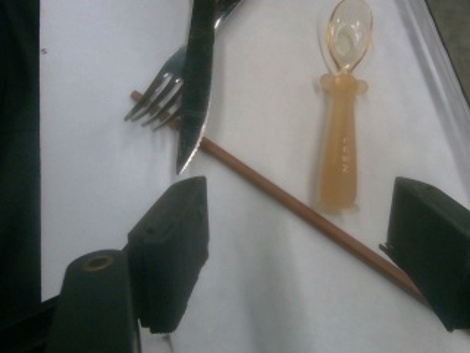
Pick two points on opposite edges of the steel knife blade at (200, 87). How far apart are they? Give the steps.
True span: about 1.3 cm
Opposite edges: (184, 86), (211, 88)
Span in the image = sqrt((211 - 184)^2 + (88 - 86)^2) = 27 px
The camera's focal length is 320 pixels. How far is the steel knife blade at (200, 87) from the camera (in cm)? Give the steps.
Depth = focal length * true span / span in the image = 320 * 1.3 / 27 = 15.4 cm
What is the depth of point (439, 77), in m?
0.21
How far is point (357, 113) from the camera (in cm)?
18.7
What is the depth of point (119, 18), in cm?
17.0
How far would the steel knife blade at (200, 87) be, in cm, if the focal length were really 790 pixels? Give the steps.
Depth = focal length * true span / span in the image = 790 * 1.3 / 27 = 38.0 cm
